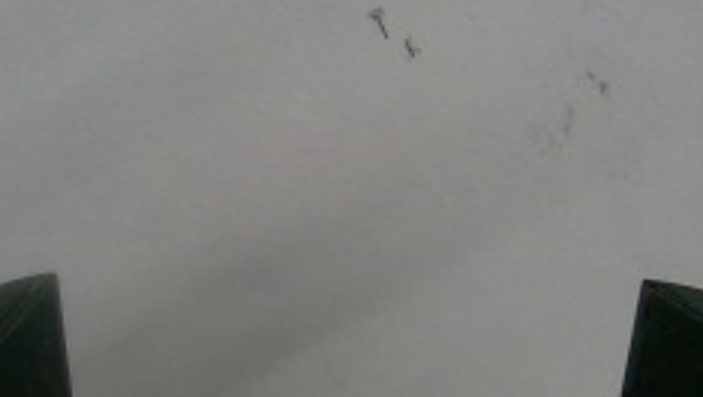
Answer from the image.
how far is pixel (x=404, y=22) from pixel (x=602, y=79) in real life
Report lengths in cm. -> 5.5
what depth is pixel (x=602, y=79) at
Report lengths in cm. -> 18.2
How distant is pixel (x=76, y=55) from pixel (x=241, y=209) (cm)? -> 5.2
Where along the depth axis is pixel (x=241, y=209), counting from the camera (cm)? -> 15.7
Pixel (x=340, y=178) is less than 40 cm from camera, true? True or false? -> True
Depth estimate for pixel (x=404, y=22), please. Report lengths in cm. -> 16.9
